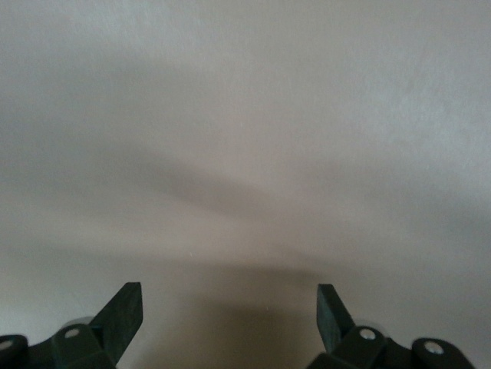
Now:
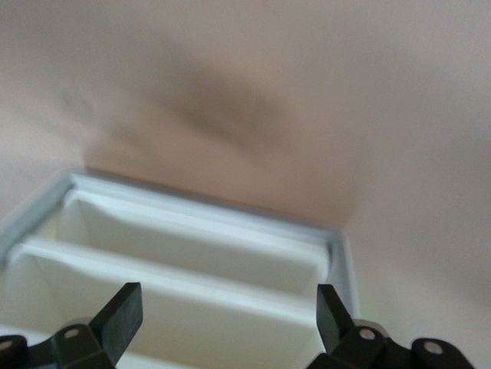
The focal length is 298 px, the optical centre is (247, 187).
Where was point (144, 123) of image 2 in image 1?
[184, 337]
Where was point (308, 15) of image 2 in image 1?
[293, 260]
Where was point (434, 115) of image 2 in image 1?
[394, 303]
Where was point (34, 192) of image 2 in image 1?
out of view
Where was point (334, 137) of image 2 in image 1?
hidden
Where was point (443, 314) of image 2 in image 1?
out of view
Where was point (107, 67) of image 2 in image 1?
[158, 304]
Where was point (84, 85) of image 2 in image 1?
hidden
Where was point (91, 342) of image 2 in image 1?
on the gripper
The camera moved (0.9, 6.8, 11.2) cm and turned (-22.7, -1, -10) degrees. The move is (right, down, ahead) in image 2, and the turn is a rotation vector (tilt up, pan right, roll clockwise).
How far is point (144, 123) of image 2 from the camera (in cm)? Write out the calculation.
Match in image 1: (184, 337)
Lens distortion: small
Corrected for the turn = (184, 337) rotated by (22.7, 1, 10) degrees = (183, 197)
Disparity in y = 197 - 123 = 74 px
Pixels from centre = 197 - 187 = 10 px
Depth = (focal length · move down - pixels from centre · move ahead) / disparity = (298 · 6.8 - 10 · 11.2) / 74 = (2026.4 - 112) / 74 = 1914.4 / 74 = 25.9 cm
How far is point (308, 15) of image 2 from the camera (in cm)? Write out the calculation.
Match in image 1: (293, 260)
Lens distortion: small
Corrected for the turn = (293, 260) rotated by (22.7, 1, 10) degrees = (294, 148)
Disparity in y = 148 - 15 = 133 px
Pixels from centre = 148 - 187 = -39 px
Depth = (focal length · move down - pixels from centre · move ahead) / disparity = (298 · 6.8 - (-39) · 11.2) / 133 = (2026.4 - (-436.8)) / 133 = 2463.2 / 133 = 18.5 cm
